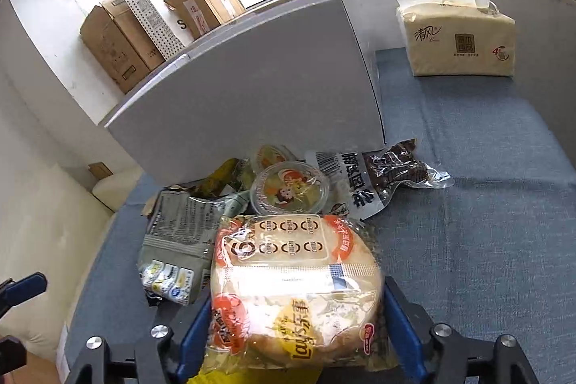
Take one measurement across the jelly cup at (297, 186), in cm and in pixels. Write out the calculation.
Real span ≈ 5.0 cm
Opposite edges: (251, 188), (330, 186)
Span in the image = √((330 - 251)² + (188 - 186)²) = 79 px
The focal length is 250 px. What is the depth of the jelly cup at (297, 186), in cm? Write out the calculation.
Distance from the camera = focal length × real span / span in the image = 250 × 5.0 / 79 = 15.8 cm
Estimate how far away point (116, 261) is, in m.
0.253
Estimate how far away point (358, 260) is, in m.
0.105
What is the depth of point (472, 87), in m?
0.184
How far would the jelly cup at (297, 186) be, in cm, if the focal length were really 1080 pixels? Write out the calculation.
Distance from the camera = focal length × real span / span in the image = 1080 × 5.0 / 79 = 68.4 cm
